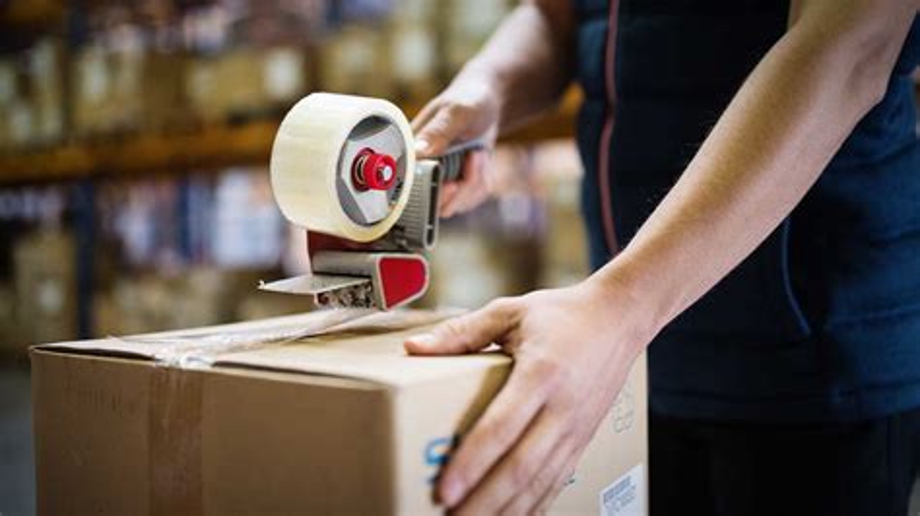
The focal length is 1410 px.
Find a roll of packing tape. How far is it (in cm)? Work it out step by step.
Pixel: (344, 165)
Endpoints: (317, 94), (369, 239)
Size in the image = √((369 − 317)² + (239 − 94)²) = 154 px
True size ≈ 10.5 cm
Distance from the camera = focal length × true size / size in the image = 1410 × 10.5 / 154 = 96.1 cm
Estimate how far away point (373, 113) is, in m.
0.966
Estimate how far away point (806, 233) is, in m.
1.069
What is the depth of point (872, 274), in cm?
105.6
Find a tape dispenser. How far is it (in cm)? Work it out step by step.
Pixel: (360, 200)
Endpoints: (338, 96), (381, 309)
Size in the image = √((381 − 338)² + (309 − 96)²) = 217 px
True size ≈ 15.2 cm
Distance from the camera = focal length × true size / size in the image = 1410 × 15.2 / 217 = 98.8 cm
